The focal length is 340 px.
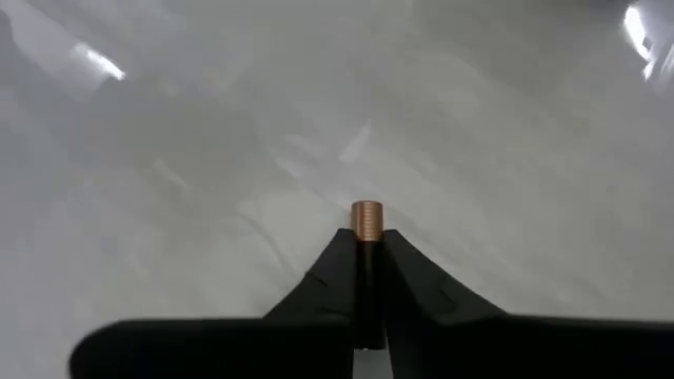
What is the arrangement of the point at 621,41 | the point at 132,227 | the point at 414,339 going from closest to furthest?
1. the point at 414,339
2. the point at 132,227
3. the point at 621,41

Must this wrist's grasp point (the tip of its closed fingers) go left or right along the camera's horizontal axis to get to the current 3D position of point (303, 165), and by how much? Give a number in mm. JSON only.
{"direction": "left", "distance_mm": 19}

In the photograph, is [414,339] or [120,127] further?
[120,127]

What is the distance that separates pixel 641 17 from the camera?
0.374 feet

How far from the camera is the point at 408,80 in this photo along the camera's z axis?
104 millimetres

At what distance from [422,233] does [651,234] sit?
6.3cm

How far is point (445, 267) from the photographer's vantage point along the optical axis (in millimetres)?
88

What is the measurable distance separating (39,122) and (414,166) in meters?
0.108

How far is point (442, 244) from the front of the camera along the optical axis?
9.0cm

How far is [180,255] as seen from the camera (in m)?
0.088

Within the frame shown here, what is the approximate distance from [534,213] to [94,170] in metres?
0.122

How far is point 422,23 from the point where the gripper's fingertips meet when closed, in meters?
0.075

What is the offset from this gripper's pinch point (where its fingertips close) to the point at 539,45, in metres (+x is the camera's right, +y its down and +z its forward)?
(0.056, -0.065, 0.000)

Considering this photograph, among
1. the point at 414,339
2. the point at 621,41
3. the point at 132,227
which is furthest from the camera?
the point at 621,41

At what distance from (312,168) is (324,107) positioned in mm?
19

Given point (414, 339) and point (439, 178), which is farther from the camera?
point (439, 178)

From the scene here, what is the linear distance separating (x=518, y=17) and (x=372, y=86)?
5.7cm

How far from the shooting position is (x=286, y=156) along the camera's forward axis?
0.096 m

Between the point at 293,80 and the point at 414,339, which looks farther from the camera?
the point at 293,80

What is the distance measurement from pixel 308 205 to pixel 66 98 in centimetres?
7.9

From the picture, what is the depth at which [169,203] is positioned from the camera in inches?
3.60

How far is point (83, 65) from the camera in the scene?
0.103 m

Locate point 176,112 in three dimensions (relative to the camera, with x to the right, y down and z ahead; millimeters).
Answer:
(-46, -22, 99)

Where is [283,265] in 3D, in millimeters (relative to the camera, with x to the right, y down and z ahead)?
(-13, 20, 87)

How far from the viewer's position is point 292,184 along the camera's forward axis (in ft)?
0.308

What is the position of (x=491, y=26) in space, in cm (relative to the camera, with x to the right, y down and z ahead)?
(5.2, -5.3, 11.1)
